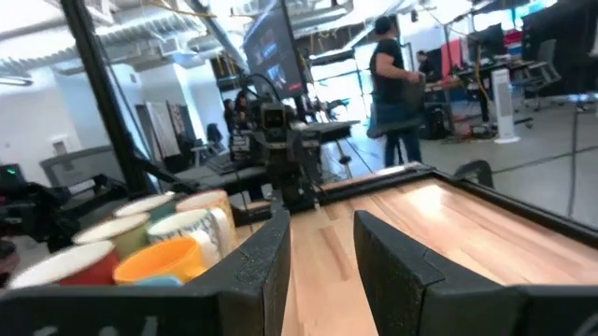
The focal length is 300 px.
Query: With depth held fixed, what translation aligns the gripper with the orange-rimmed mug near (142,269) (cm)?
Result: Left 18.6 cm, down 16.8 cm
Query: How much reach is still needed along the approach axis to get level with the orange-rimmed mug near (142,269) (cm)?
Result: 18.3 cm
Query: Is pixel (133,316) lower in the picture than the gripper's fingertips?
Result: Yes
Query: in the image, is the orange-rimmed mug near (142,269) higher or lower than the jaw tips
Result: Lower
